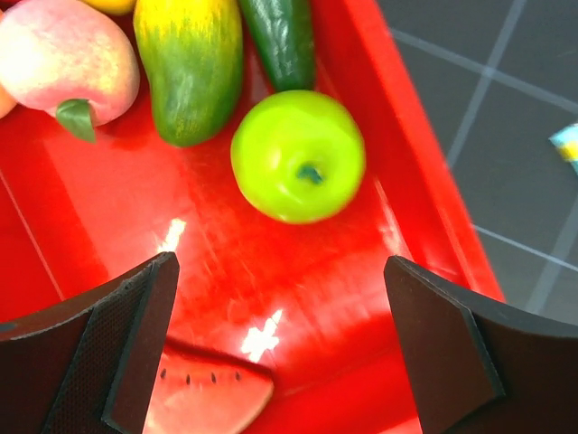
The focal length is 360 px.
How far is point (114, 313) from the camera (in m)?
0.09
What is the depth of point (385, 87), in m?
0.19
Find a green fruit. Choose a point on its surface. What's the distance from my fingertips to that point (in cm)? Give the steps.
Where the fingertips would meet: pixel (281, 262), depth ≈ 14.9 cm
Green fruit: pixel (298, 151), depth ≈ 18.7 cm
Ahead = object depth − fingertip depth = 18.7 − 14.9 = 3.8 cm
Right of the fingertips ≈ 0.8 cm
Down from the fingertips ≈ -5.4 cm
Distance = √(ahead² + right² + down²) = √(3.8² + 0.8² + (-5.4)²) = 6.7 cm
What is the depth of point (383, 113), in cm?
20.0
